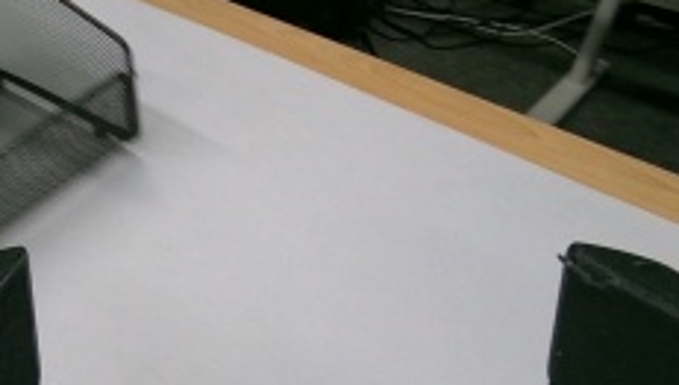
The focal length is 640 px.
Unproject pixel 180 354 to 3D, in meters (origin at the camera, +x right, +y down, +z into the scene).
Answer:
(-0.074, 0.075, 0.286)

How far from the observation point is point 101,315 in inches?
11.61

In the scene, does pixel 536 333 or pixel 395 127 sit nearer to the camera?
pixel 536 333

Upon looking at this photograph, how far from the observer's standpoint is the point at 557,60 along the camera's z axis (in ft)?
6.229

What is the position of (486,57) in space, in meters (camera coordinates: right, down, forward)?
(0.395, -0.371, 1.879)

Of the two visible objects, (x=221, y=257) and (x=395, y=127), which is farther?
(x=395, y=127)

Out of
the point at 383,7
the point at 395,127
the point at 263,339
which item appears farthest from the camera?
the point at 383,7

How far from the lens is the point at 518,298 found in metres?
0.337

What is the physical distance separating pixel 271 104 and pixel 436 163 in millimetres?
117

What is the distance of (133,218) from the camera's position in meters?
0.345

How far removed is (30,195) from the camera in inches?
13.07

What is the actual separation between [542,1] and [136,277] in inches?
80.27

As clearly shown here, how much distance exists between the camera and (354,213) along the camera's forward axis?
0.368 meters

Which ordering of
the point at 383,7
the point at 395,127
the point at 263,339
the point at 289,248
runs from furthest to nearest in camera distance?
1. the point at 383,7
2. the point at 395,127
3. the point at 289,248
4. the point at 263,339

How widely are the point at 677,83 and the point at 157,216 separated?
1762mm

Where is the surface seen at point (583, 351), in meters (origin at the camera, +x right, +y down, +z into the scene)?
(0.034, 0.022, 0.094)

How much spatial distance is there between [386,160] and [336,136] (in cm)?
3.7

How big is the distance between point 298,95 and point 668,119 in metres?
1.467

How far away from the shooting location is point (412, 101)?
0.486 meters

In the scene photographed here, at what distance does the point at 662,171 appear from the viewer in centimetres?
45.0

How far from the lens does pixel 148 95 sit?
43.2cm

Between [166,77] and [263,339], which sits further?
[166,77]

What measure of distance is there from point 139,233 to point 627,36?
1922 mm
